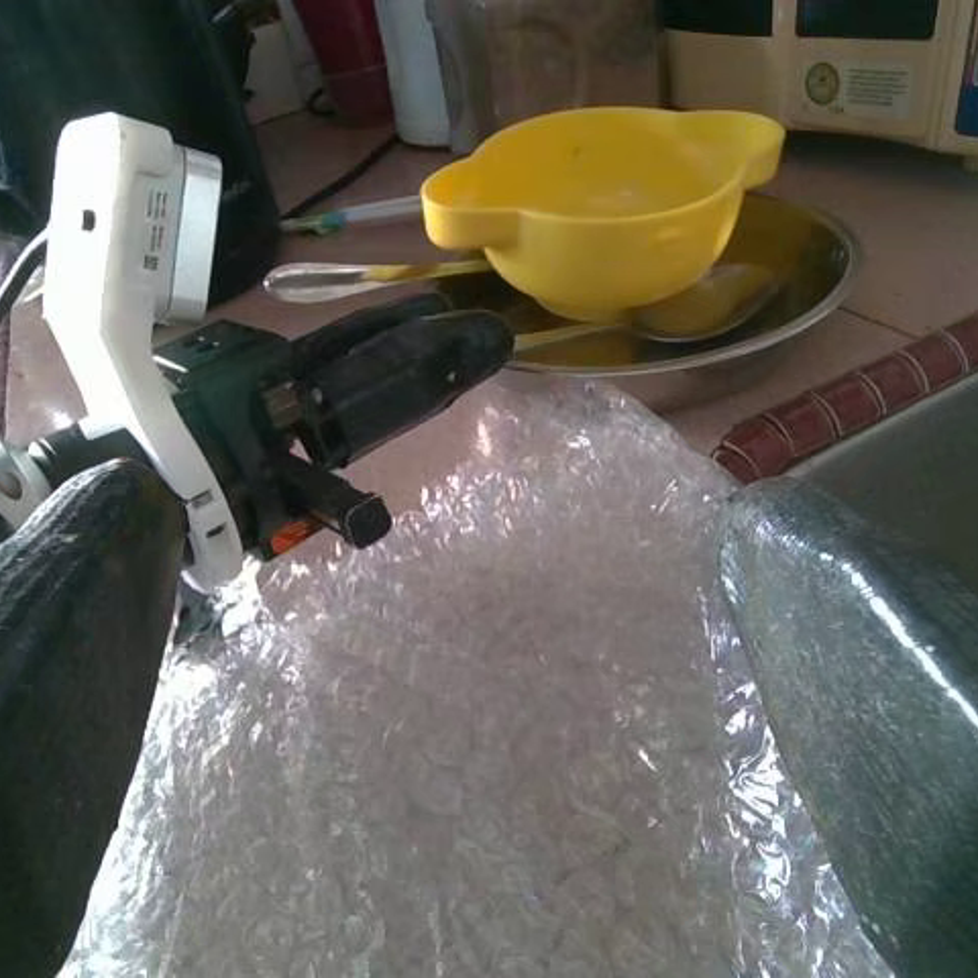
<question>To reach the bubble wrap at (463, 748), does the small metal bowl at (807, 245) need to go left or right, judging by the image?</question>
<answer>left</answer>
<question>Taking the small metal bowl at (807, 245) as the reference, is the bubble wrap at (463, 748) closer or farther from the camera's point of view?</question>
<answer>closer</answer>
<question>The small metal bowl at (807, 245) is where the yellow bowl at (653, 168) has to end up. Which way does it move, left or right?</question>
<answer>right</answer>
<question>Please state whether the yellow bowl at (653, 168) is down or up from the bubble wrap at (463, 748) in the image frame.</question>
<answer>up</answer>
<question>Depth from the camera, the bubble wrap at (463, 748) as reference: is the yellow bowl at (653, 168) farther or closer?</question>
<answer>farther</answer>
